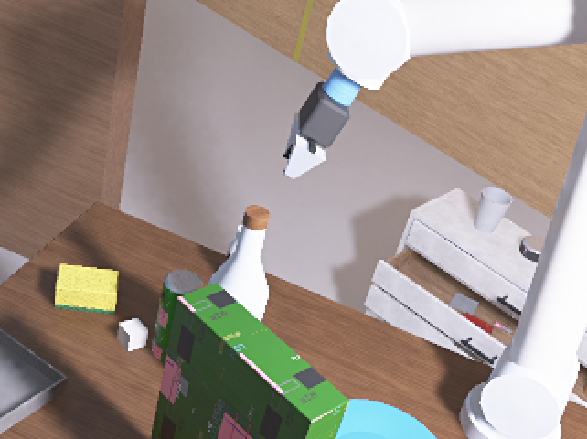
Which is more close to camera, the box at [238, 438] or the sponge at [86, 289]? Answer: box
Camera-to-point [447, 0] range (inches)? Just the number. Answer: 45.6
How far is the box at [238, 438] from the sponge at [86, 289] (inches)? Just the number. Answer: 18.5
